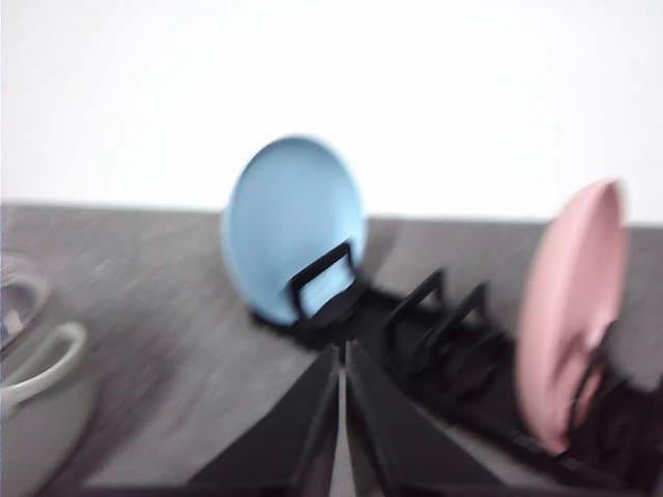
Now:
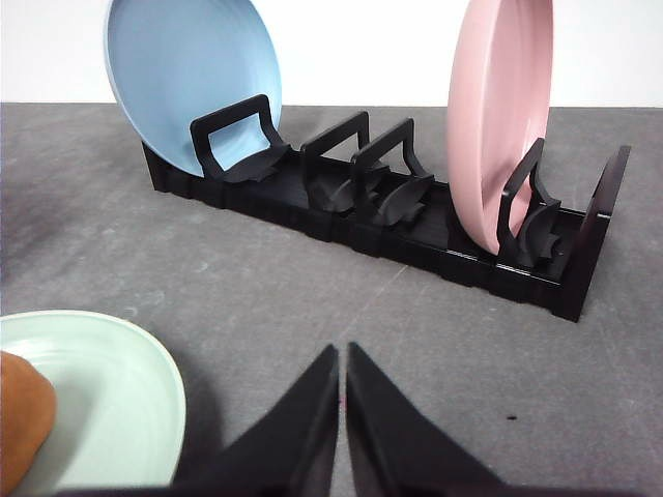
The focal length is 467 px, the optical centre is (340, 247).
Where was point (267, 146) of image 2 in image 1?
[350, 283]
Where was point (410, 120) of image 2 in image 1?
[487, 283]
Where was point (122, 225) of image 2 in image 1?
[226, 368]
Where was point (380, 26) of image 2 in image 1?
[454, 152]
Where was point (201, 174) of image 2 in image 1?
[292, 323]
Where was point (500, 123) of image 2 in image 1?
[571, 305]
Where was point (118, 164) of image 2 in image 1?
[220, 290]
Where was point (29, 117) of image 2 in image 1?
[143, 228]
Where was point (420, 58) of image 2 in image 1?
[492, 179]
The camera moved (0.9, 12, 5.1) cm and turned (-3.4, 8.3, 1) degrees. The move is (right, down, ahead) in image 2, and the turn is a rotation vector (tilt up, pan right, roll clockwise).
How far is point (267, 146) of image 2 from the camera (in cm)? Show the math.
Same point in image 1: (350, 283)
Lens distortion: small
With the camera's turn undone = (350, 283) rotated by (3.4, -8.3, -1) degrees = (282, 256)
Disparity in y = 256 - 146 = 110 px
Pixels from centre = 256 - 247 = 9 px
Depth = (focal length * move down - pixels from centre * move ahead) / disparity = (467 * 12 - 9 * 5.1) / 110 = (5604 - 45.9) / 110 = 5558.1 / 110 = 50.5 cm
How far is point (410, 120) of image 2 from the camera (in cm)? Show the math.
Same point in image 1: (487, 283)
Lens distortion: small
With the camera's turn undone = (487, 283) rotated by (3.4, -8.3, -1) degrees = (415, 253)
Disparity in y = 253 - 120 = 133 px
Pixels from centre = 253 - 247 = 6 px
Depth = (focal length * move down - pixels from centre * move ahead) / disparity = (467 * 12 - 6 * 5.1) / 133 = (5604 - 30.6) / 133 = 5573.4 / 133 = 41.9 cm
